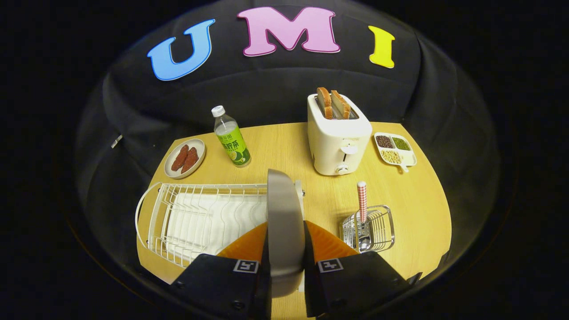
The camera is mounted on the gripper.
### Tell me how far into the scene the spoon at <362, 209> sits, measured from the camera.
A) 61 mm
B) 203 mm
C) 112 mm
B)

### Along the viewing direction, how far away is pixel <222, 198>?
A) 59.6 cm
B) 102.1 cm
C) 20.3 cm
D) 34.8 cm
D)

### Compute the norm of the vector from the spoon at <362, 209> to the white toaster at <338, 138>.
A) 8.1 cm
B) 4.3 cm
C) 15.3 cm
C)

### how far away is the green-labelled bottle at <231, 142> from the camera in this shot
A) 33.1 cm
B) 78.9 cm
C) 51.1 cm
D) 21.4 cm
A)

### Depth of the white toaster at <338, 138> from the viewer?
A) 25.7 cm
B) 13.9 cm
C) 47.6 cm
A)

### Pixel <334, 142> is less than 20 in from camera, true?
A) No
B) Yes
B)

